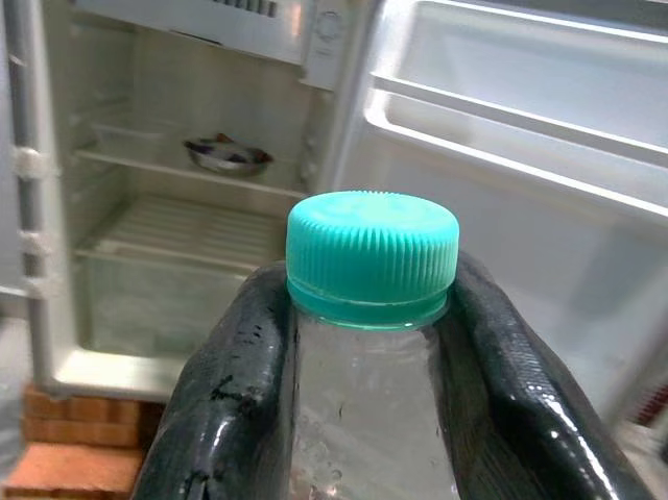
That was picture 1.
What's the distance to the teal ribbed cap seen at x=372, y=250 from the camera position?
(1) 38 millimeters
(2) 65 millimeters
2

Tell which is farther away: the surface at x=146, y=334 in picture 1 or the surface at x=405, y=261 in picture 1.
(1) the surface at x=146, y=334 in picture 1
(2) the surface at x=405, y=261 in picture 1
1

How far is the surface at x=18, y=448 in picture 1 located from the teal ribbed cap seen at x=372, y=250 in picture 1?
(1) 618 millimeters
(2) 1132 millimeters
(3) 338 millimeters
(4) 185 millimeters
2

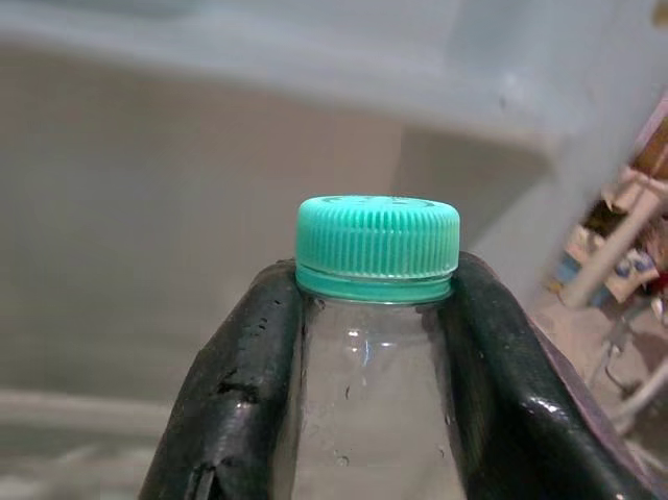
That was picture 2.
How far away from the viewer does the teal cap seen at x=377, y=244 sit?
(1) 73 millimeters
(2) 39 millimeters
1

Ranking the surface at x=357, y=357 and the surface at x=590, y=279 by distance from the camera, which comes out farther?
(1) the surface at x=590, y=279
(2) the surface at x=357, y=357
1

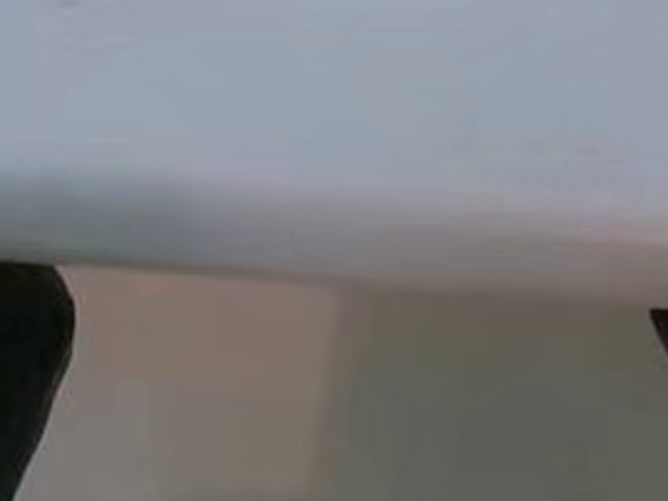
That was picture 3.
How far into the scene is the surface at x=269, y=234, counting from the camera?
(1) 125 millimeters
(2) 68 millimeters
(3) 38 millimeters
2

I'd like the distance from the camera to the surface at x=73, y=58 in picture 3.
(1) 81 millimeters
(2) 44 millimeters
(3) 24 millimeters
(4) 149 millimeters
1

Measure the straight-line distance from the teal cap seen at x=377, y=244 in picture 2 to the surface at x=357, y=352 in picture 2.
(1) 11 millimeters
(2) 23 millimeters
2

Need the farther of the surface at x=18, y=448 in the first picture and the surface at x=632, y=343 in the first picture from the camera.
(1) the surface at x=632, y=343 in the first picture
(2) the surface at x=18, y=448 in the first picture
2

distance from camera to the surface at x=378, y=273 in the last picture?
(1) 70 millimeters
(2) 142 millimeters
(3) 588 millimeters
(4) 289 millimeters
1

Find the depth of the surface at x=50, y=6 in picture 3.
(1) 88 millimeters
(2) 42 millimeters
1

